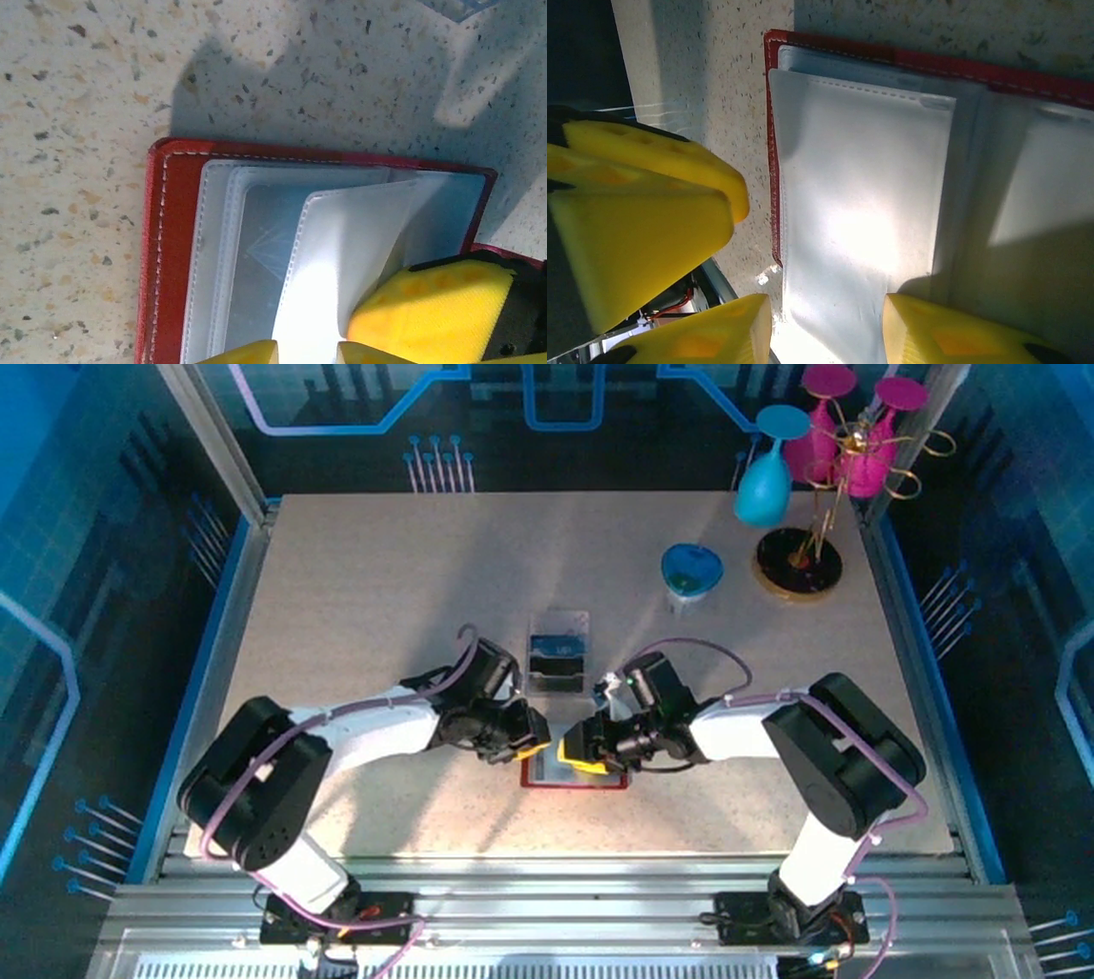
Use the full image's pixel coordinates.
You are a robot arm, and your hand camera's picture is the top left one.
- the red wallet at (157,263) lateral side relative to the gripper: left
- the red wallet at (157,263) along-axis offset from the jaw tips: 0.7 cm
